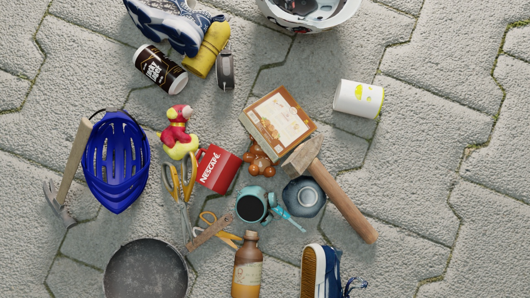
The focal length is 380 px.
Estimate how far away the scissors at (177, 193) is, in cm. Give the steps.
Opposite edges: (186, 152), (186, 243)
Physical span parallel to the image plane ≈ 21.6 cm
Span in pixels = 243 - 152 = 91 px
Distance = focal length × physical span / span in pixels = 380 × 21.6 / 91 = 90.2 cm
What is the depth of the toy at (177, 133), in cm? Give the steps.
Opposite edges: (177, 104), (177, 160)
Physical span parallel to the image plane ≈ 13.8 cm
Span in pixels = 160 - 104 = 56 px
Distance = focal length × physical span / span in pixels = 380 × 13.8 / 56 = 93.6 cm
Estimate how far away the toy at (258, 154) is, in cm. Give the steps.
Opposite edges: (249, 135), (272, 176)
Physical span parallel to the image plane ≈ 11.7 cm
Span in pixels = √((272 - 249)² + (176 - 135)²) = 47 px
Distance = focal length × physical span / span in pixels = 380 × 11.7 / 47 = 94.6 cm
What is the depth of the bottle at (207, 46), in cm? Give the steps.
Opposite edges: (225, 18), (191, 72)
Physical span parallel to the image plane ≈ 16.2 cm
Span in pixels = √((225 - 191)² + (72 - 18)²) = 64 px
Distance = focal length × physical span / span in pixels = 380 × 16.2 / 64 = 96.2 cm
